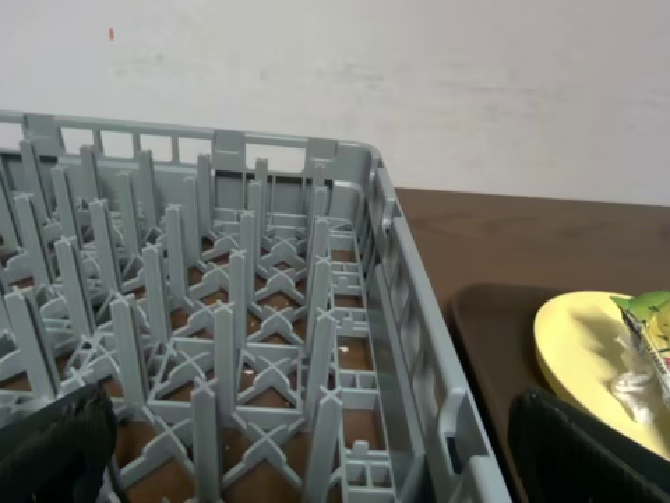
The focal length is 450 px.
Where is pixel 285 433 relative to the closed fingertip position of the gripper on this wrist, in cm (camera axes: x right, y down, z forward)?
(-2.2, 7.1, 16.4)

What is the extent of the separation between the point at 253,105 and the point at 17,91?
287 mm

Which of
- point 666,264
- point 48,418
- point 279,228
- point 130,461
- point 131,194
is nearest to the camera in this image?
point 48,418

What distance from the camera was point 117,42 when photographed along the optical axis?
1.675 feet

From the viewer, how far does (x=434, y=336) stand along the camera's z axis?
0.222 meters

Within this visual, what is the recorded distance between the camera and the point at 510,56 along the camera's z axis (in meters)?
0.561

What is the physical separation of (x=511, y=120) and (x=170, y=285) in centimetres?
48.1

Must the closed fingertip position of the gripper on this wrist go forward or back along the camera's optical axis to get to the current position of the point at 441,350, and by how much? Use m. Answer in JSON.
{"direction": "forward", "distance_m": 0.118}

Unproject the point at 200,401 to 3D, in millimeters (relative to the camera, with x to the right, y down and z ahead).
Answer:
(-56, 62, 183)

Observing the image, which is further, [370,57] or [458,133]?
[458,133]

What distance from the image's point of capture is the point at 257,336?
325 mm

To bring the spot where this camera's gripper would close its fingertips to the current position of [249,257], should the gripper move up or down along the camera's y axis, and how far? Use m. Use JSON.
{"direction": "up", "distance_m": 0.029}

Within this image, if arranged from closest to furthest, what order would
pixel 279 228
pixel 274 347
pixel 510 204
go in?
pixel 274 347, pixel 279 228, pixel 510 204

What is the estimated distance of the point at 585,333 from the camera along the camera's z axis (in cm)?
38.3

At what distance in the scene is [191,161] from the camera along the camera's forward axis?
22.80 inches

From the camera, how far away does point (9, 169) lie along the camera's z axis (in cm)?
43.1

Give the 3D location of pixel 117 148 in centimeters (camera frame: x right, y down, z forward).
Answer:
(-28.8, -13.6, 58.3)

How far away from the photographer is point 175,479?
0.786 ft

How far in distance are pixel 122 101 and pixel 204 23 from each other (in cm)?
14.1

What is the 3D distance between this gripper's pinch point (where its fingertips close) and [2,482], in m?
0.053

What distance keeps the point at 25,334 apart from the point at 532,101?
600 mm

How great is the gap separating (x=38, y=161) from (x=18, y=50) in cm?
19.3

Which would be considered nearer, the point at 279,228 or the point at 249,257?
the point at 249,257

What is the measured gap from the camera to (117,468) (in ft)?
0.733

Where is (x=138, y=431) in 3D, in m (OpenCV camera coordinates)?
(-0.116, 0.106, 0.259)

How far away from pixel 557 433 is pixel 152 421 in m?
0.235

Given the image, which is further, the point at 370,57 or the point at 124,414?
the point at 370,57
